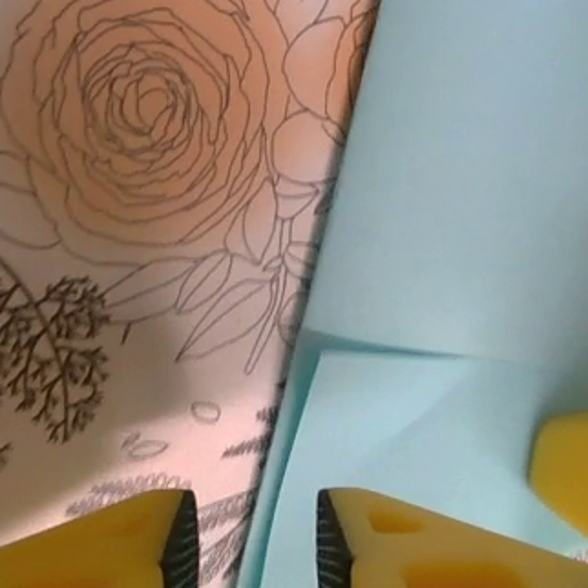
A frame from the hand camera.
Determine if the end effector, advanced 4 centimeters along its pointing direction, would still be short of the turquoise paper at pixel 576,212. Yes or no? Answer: Yes
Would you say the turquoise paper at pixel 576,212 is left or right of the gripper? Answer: Right
